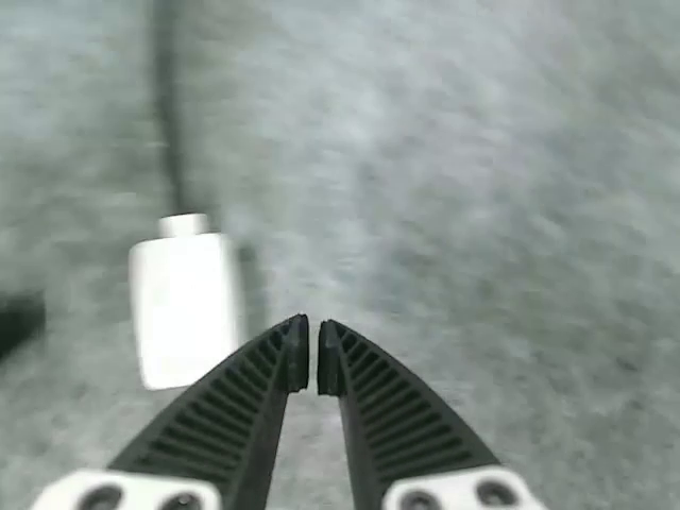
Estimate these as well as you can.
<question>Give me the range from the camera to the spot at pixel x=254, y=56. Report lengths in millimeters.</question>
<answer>178</answer>
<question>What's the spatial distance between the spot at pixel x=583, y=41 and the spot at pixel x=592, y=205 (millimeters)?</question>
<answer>61</answer>
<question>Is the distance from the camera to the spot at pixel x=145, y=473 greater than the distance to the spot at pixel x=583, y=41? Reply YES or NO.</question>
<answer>NO.</answer>
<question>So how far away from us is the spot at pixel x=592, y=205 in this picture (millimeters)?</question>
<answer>179</answer>
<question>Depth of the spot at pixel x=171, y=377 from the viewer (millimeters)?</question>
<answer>166</answer>
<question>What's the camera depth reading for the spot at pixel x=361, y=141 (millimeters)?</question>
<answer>178</answer>
